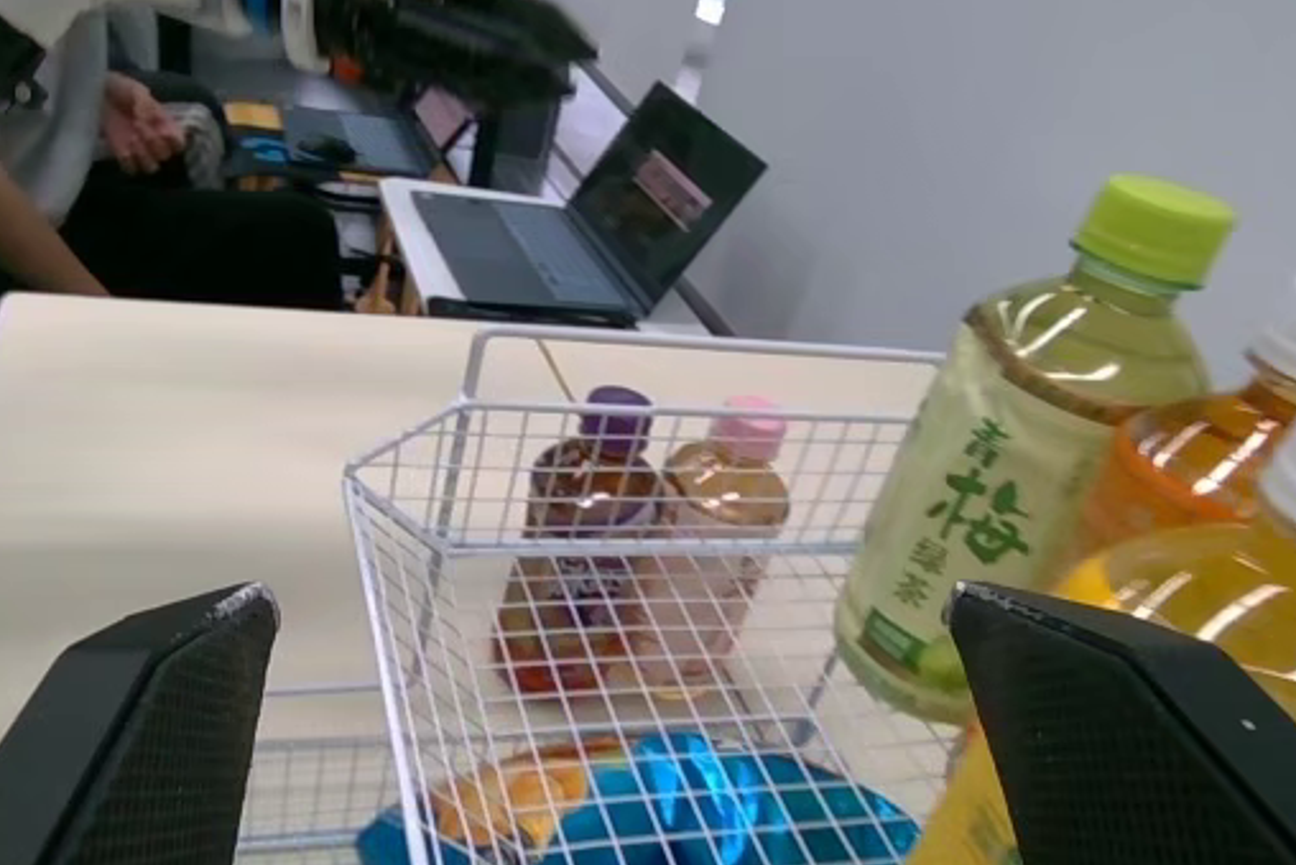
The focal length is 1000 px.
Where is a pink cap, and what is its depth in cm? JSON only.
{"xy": [751, 435], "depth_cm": 46.2}
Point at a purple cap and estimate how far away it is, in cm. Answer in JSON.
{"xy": [621, 435], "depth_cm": 42.3}
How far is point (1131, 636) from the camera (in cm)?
8.0
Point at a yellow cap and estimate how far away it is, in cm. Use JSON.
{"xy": [1154, 225], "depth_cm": 22.5}
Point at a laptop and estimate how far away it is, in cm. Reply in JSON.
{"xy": [598, 261], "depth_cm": 128.6}
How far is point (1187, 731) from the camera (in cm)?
6.9
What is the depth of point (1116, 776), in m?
0.076
